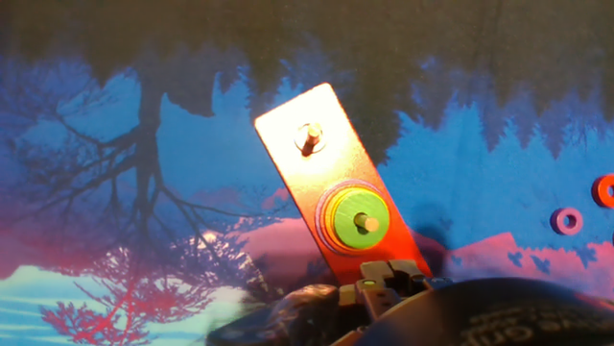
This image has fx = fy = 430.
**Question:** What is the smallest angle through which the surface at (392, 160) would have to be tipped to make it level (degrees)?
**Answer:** 0

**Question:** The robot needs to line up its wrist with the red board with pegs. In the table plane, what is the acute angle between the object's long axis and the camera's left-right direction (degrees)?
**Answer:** 62

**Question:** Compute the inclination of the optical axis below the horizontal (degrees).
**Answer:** 87

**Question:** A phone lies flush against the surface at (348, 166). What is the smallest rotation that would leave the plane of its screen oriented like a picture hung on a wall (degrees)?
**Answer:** 84

